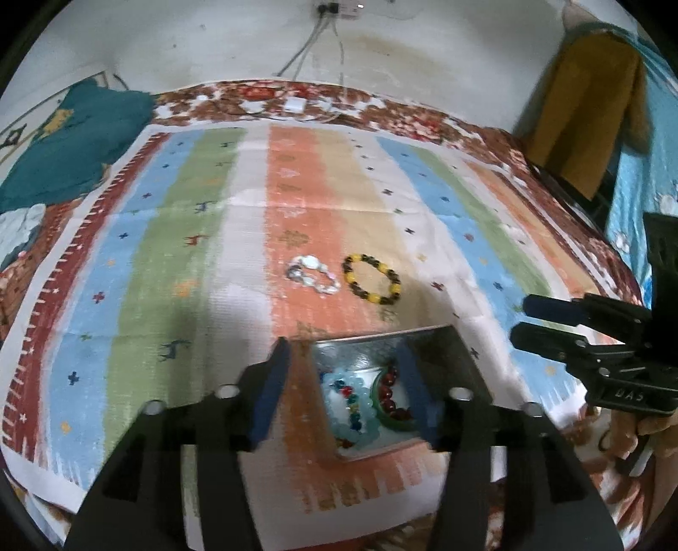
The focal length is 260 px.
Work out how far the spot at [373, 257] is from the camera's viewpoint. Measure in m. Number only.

0.366

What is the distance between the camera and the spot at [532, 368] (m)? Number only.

0.282

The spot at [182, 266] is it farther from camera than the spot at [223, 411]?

Yep

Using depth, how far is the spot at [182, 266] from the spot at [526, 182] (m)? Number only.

1.243

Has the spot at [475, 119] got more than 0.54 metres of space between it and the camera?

Yep

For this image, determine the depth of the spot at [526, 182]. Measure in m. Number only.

0.884

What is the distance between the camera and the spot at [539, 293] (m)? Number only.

0.404

